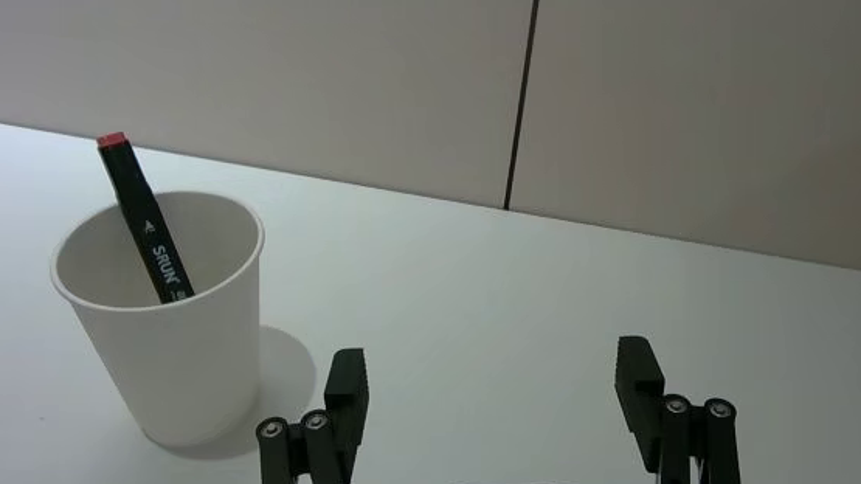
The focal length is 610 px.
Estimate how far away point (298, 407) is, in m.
0.352
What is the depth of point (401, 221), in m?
0.509
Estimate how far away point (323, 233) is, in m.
0.486
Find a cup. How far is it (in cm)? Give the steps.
Location: (163, 329)
Opposite edges: (101, 358), (257, 263)
Span in the image = √((257 - 101)² + (358 - 263)²) = 183 px
Real span ≈ 7.8 cm
Distance = focal length × real span / span in the image = 610 × 7.8 / 183 = 26.0 cm
